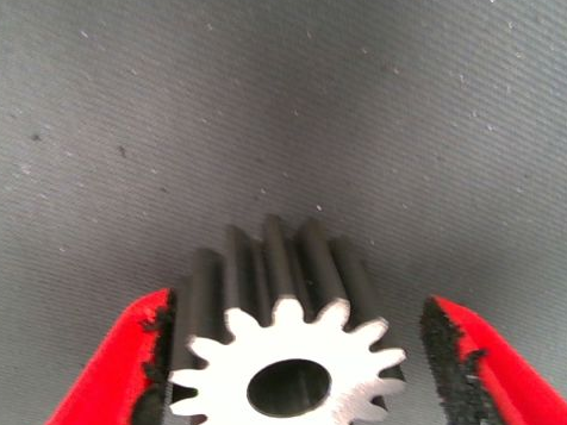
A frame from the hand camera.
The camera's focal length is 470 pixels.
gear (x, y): (280,383)
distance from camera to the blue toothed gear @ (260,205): Blue toothed gear not visible.
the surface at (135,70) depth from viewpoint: 7.5 centimeters.
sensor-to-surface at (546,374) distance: 13.1 centimeters.
